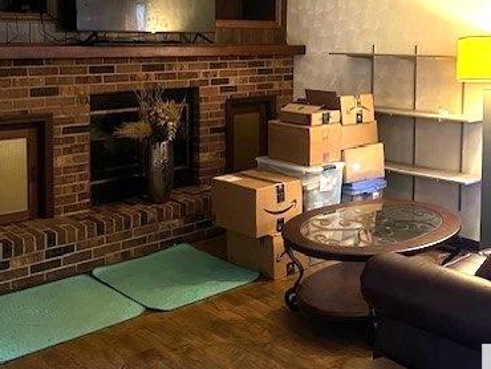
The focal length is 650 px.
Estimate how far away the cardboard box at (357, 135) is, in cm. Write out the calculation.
Opposite edges: (341, 138), (378, 132)
Physical size ~ 25.3 cm
Size in the image = sqrt((378 - 341)**2 + (138 - 132)**2) = 37 px
Depth = focal length * physical size / size in the image = 650 * 25.3 / 37 = 444.5 cm
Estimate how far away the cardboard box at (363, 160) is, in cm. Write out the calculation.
Opposite edges: (341, 160), (384, 160)
Physical size ~ 29.0 cm
Size in the image = 384 - 341 = 43 px
Depth = focal length * physical size / size in the image = 650 * 29.0 / 43 = 438.4 cm
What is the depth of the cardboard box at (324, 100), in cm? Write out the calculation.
Opposite edges: (305, 97), (339, 100)
Physical size ~ 23.0 cm
Size in the image = sqrt((339 - 305)**2 + (100 - 97)**2) = 34 px
Depth = focal length * physical size / size in the image = 650 * 23.0 / 34 = 439.7 cm
